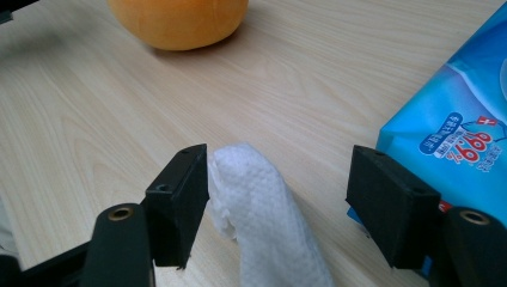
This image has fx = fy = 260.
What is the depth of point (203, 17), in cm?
23.7
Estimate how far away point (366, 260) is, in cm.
14.1
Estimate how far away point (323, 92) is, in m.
0.223
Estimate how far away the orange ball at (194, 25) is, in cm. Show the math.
True span ≈ 11.5 cm
Edges: (122, 25), (238, 25)
Span in pixels = 238 - 122 = 116 px
Distance = focal length × true span / span in pixels = 260 × 11.5 / 116 = 25.8 cm
